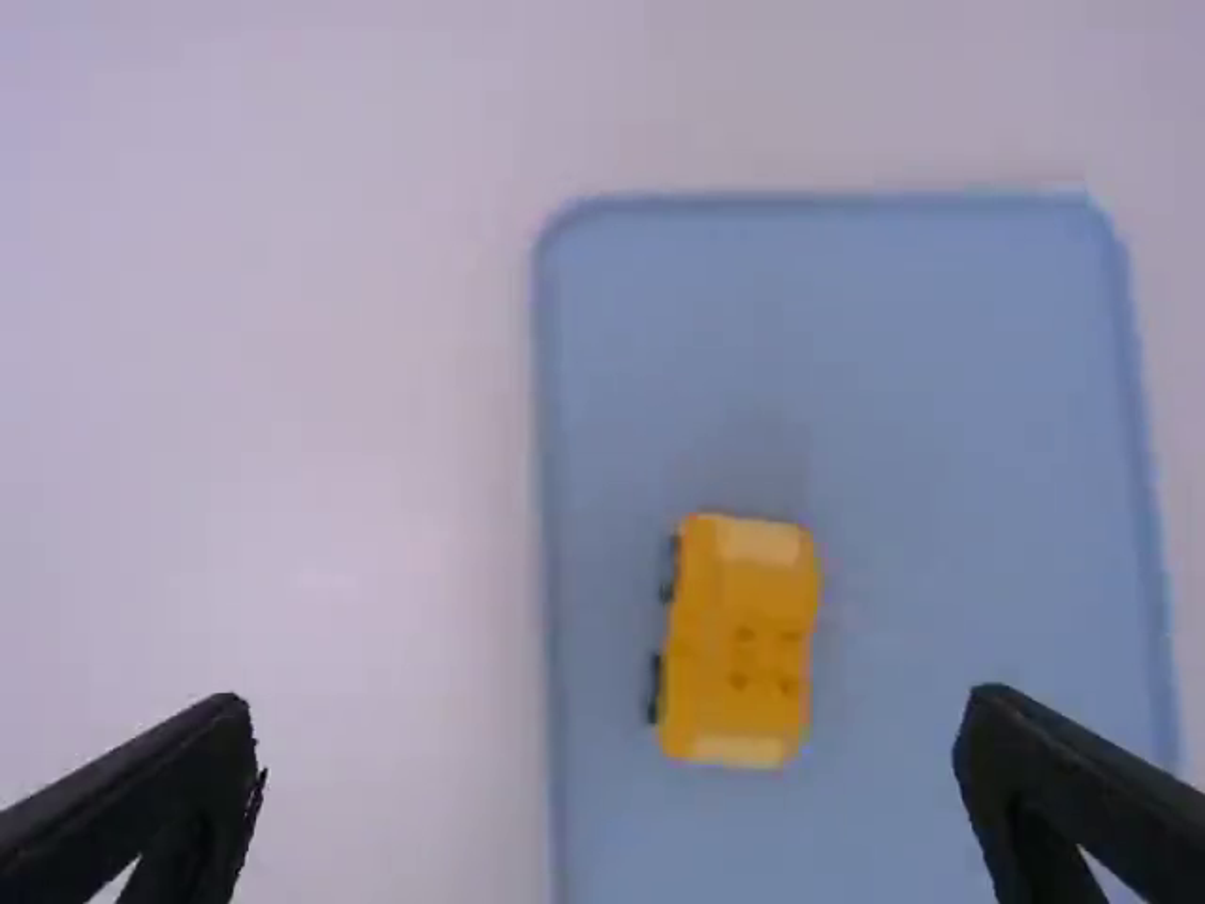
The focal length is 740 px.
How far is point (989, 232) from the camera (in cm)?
34.3
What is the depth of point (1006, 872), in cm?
8.4
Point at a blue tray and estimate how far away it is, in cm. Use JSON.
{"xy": [940, 339], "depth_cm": 33.7}
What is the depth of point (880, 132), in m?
0.345
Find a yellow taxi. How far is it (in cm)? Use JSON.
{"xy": [737, 645], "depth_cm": 26.4}
